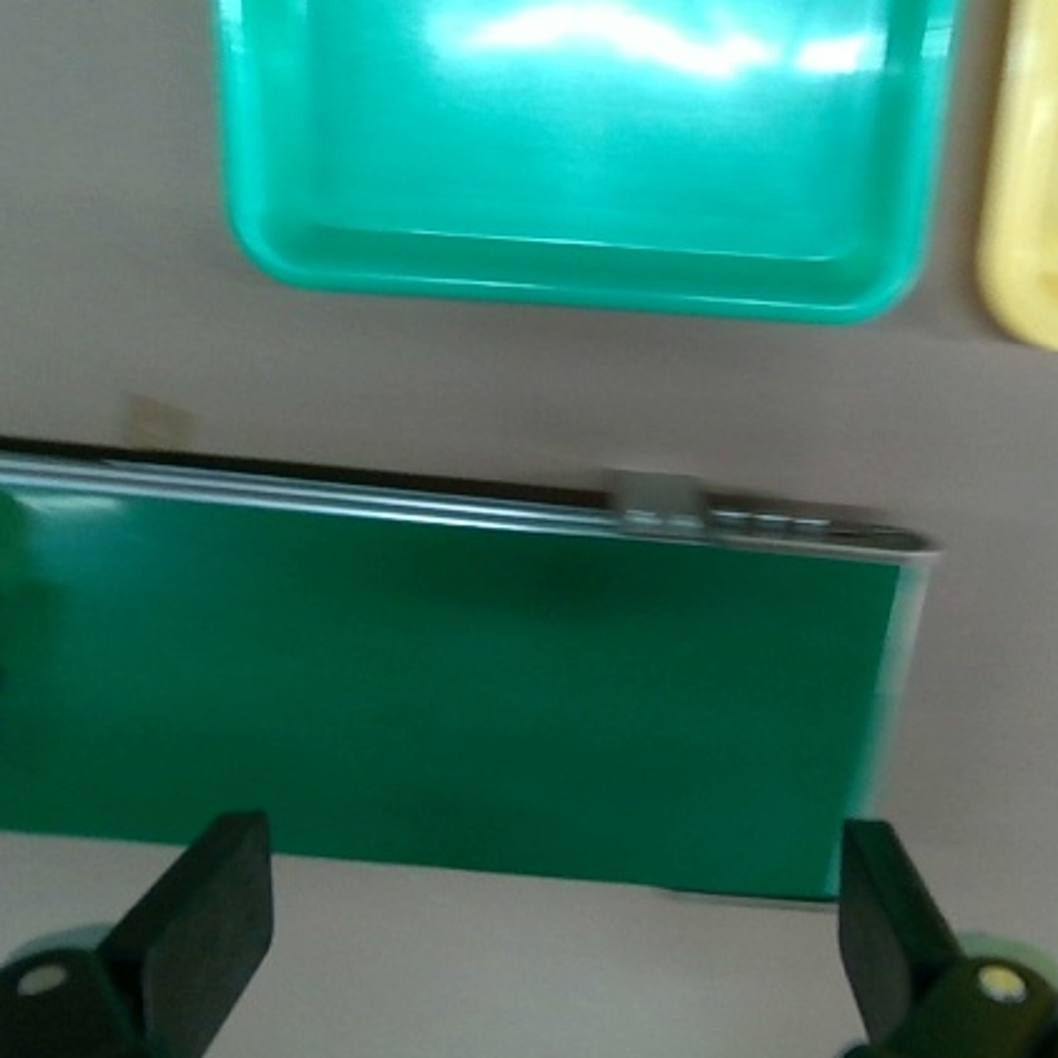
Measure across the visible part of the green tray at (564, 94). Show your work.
Real size ≈ 25.3 cm
Edge pixels: (222, 101), (943, 101)
Size in pixels = 943 - 222 = 721 px
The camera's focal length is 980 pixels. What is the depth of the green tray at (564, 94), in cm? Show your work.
Depth = focal length × real size / size in pixels = 980 × 25.3 / 721 = 34.4 cm
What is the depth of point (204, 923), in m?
0.126
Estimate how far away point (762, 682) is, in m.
0.363
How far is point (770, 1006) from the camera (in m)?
0.497
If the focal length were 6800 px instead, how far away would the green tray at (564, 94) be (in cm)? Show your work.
Depth = focal length × real size / size in pixels = 6800 × 25.3 / 721 = 238.6 cm
